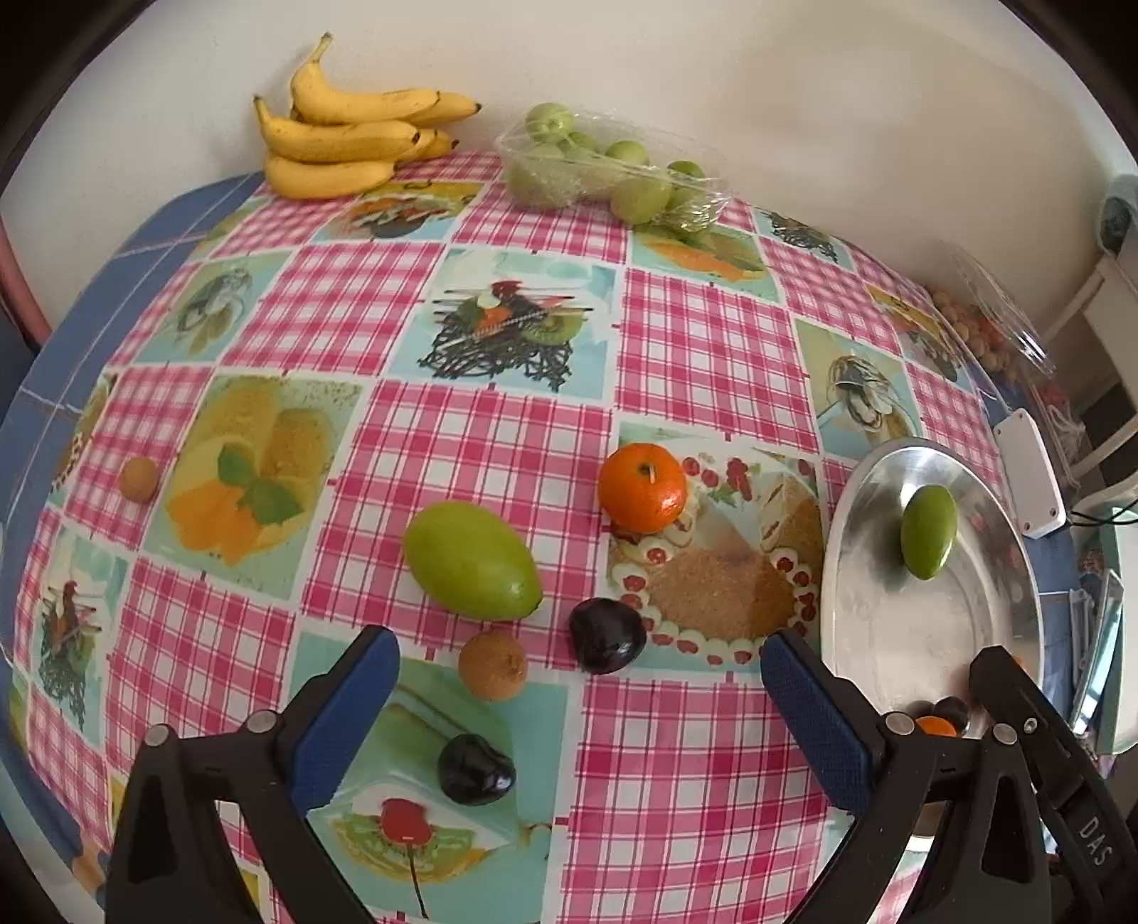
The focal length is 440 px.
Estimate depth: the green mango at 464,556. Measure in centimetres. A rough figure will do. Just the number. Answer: 14
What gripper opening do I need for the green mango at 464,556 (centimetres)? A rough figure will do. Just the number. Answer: 5
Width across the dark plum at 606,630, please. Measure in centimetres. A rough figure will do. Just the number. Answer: 3
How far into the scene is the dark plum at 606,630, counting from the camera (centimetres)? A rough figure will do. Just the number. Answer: 15
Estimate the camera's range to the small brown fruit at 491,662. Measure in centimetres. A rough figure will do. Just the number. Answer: 14
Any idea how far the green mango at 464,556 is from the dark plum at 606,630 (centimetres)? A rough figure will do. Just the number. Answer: 5
